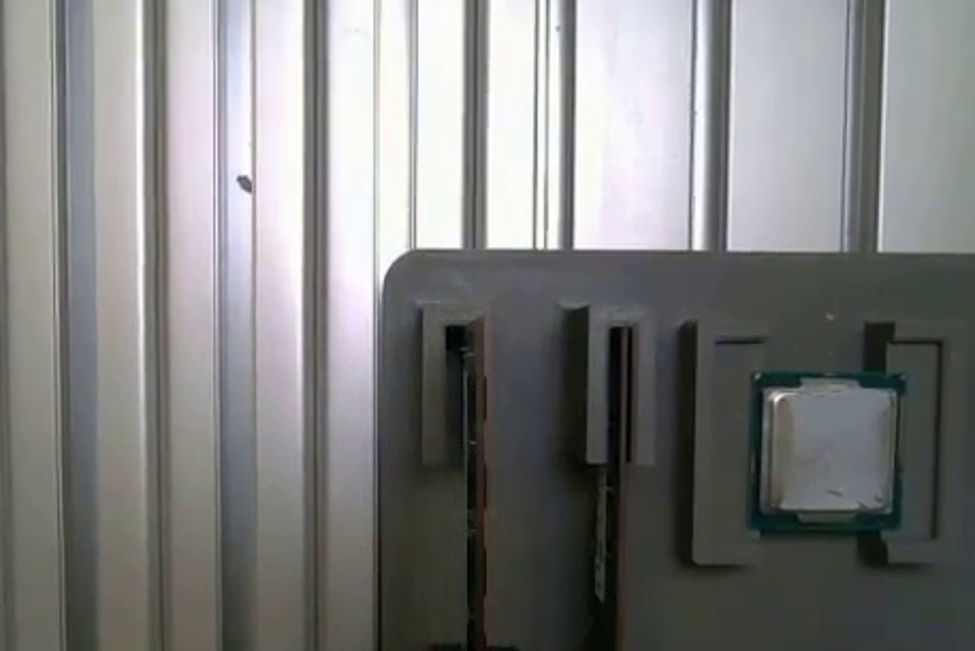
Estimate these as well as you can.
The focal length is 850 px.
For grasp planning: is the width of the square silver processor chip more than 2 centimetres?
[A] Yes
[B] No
[A] Yes
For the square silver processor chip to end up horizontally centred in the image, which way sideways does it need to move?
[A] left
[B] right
[A] left
